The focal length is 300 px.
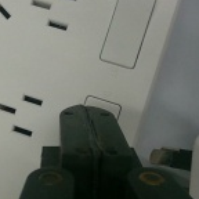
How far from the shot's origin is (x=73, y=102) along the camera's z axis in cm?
11.6

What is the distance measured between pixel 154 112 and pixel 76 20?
2.14 inches

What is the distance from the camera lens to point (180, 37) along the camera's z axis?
5.69 inches

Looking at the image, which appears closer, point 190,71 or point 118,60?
point 118,60

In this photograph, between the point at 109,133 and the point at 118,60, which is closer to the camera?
the point at 109,133

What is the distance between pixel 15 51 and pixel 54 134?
0.036 metres

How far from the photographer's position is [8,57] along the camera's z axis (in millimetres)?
117

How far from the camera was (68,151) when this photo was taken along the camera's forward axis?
0.075m

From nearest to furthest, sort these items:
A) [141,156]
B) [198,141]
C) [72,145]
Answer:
[72,145], [198,141], [141,156]

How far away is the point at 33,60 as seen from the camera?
0.384 ft

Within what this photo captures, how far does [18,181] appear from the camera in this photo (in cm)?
11.2

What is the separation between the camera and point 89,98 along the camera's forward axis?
116 millimetres

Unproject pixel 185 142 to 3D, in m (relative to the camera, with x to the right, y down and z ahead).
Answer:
(0.038, 0.020, 0.140)

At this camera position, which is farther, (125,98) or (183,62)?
(183,62)

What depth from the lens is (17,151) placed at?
0.113 metres

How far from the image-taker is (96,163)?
0.248ft

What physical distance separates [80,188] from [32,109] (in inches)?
1.90

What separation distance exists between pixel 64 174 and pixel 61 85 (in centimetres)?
5.1

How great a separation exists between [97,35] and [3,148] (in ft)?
0.188

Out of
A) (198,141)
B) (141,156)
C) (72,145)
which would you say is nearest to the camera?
(72,145)

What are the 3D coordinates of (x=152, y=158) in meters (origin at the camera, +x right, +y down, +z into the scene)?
(0.021, 0.024, 0.125)

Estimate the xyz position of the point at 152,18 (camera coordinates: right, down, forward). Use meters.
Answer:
(0.020, -0.031, 0.120)
